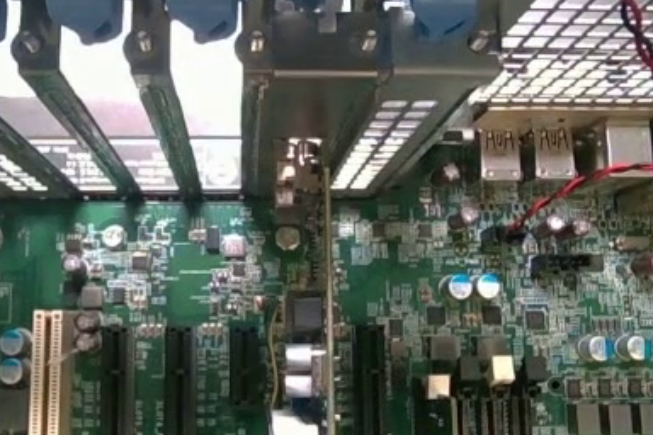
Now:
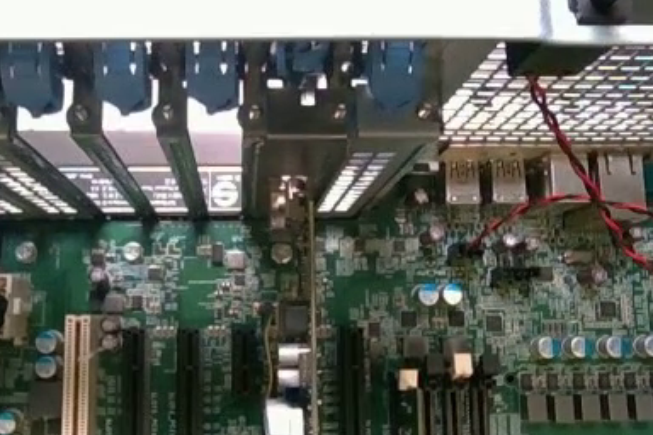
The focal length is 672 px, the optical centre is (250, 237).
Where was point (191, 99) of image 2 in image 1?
[174, 23]
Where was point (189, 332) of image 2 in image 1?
[180, 330]
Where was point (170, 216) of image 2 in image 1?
[158, 196]
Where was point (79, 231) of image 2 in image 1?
[51, 213]
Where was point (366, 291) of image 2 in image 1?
[386, 283]
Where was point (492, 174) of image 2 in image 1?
[534, 145]
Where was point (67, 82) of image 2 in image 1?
[12, 3]
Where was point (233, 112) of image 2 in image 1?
[230, 42]
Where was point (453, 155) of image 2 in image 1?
[490, 122]
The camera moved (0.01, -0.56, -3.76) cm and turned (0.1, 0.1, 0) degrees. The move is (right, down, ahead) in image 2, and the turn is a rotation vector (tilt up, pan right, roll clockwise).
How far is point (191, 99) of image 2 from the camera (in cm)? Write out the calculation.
Match in image 1: (174, 23)
Lens distortion: small
Without the rotation = (174, 23) rotated by (-0.1, -0.1, 0) degrees = (173, 24)
Shift in y = 24 - 99 = -75 px
Pixels from centre = 24 - 237 = -213 px
Depth = (focal length * move down - pixels from centre * move ahead) / shift = (672 * (-0.56) - (-213) * (-3.76)) / (-75) = (-376.32 - 800.88) / (-75) = -1177.2 / (-75) = 15.7 cm
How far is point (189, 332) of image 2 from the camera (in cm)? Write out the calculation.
Match in image 1: (180, 330)
Lens distortion: small
Without the rotation = (180, 330) rotated by (-0.1, -0.1, 0) degrees = (179, 331)
Shift in x = 179 - 189 = -10 px
Pixels from centre = 179 - 250 = -71 px
Depth = (focal length * move right - pixels from centre * move ahead) / shift = (672 * 0.01 - (-71) * (-3.76)) / (-10) = (6.72 - 266.96) / (-10) = -260.24 / (-10) = 26.0 cm
